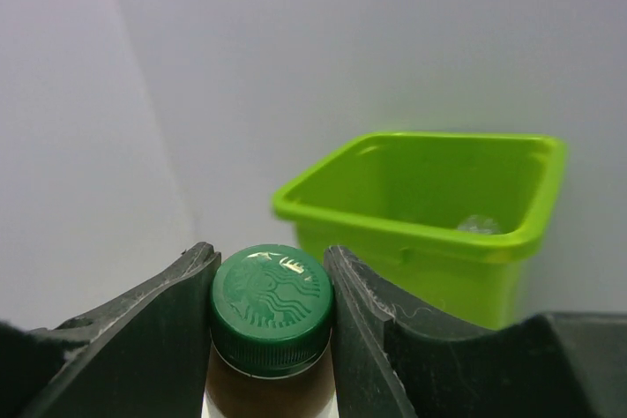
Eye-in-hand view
Question: The bin located at (384,199) is the target. Which way does the green cap located at (272,290) have to move in the image to reach it, right or left?
Answer: Right

Question: Getting the bottle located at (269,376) to the bin located at (384,199) means moving it which way on screen, right or left?
Answer: Right

Question: Using the bottle as the origin, is the bin located at (384,199) up or down along the image's vertical axis?
Answer: Up

Question: Is the gripper opening of 0.74 inches too narrow to fit around the green cap located at (272,290)? Answer yes or no.
Answer: Yes

